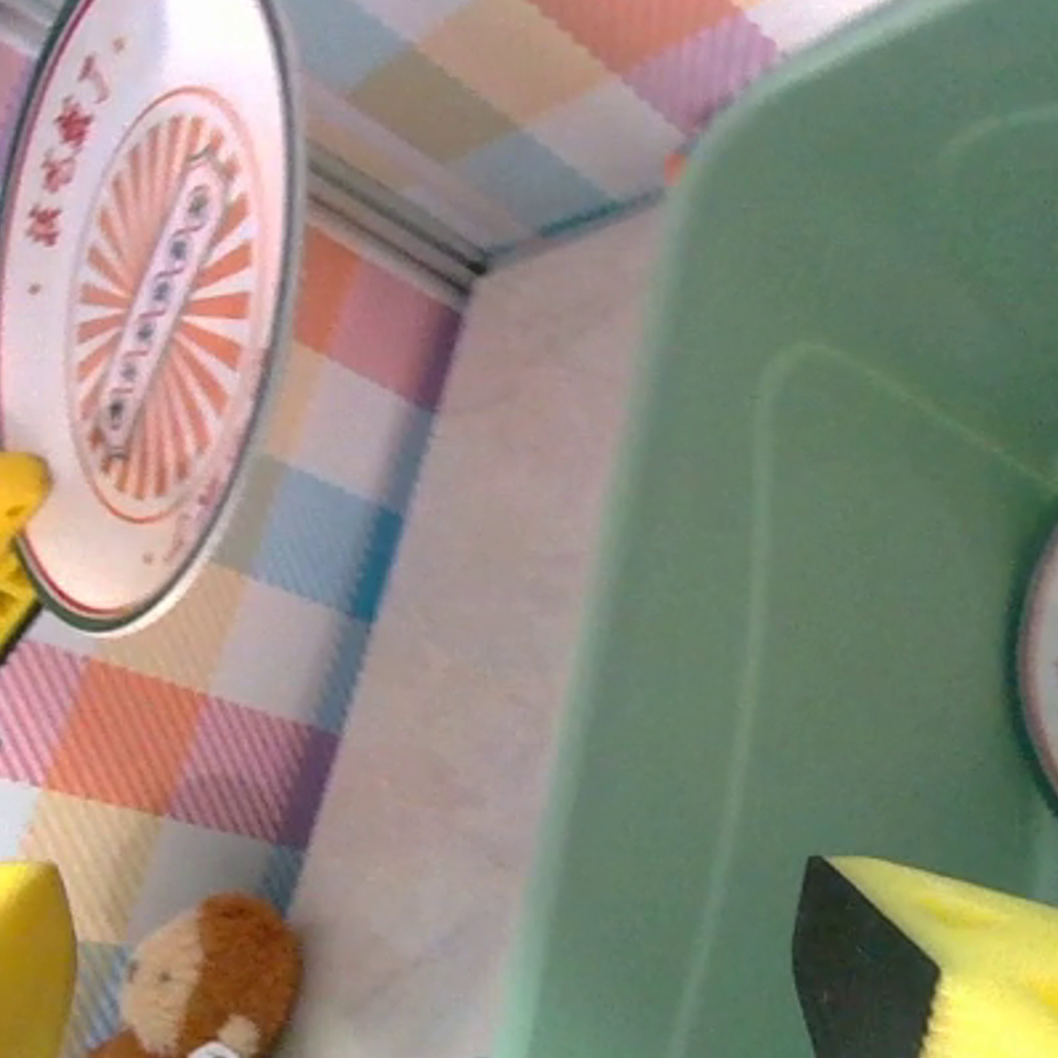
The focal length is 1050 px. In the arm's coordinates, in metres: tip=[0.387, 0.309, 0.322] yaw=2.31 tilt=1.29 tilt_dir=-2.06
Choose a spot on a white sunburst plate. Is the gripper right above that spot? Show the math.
White sunburst plate: at (150, 195)
Spot straight below the gripper: right of the image
Error right in the image ≈ -0.101 m
Error up in the image ≈ 0.214 m
Image right, in the arm's axes = (cos(yaw), sin(yaw)) = (cos(2.31), sin(2.31)) = (-0.674, 0.739)
Image up, in the arm's axes = (-sin(yaw), cos(yaw)) = (-0.739, -0.674)
Move = error right × image right + error up × image up = -0.101 × (-0.674, 0.739) + 0.214 × (-0.739, -0.674) = (-0.090, -0.219) m
Goal = tip + move = (0.387, 0.309) + (-0.090, -0.219) = (0.297, 0.090) m
Length of the move = √((-0.090)² + (-0.219)²) = 0.237 m
Lined up (within 0.02 m)? 0.237 ≥ 0.02, so no
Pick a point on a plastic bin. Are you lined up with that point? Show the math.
Plastic bin: at (976, 237)
Spot straight below the gripper: right of the image
Error right in the image ≈ 0.033 m, after correcting for the viewing angle (in raw pixels, the point is left of the landing spot)
Error up in the image ≈ 0.216 m
Image right, in the arm's axes = (cos(yaw), sin(yaw)) = (cos(2.31), sin(2.31)) = (-0.674, 0.739)
Image up, in the arm's axes = (-sin(yaw), cos(yaw)) = (-0.739, -0.674)
Move = error right × image right + error up × image up = 0.033 × (-0.674, 0.739) + 0.216 × (-0.739, -0.674) = (-0.182, -0.121) m
Goal = tip + move = (0.387, 0.309) + (-0.182, -0.121) = (0.205, 0.188) m
Length of the move = √((-0.182)² + (-0.121)²) = 0.219 m
Lined up (within 0.02 m)? 0.219 ≥ 0.02, so no
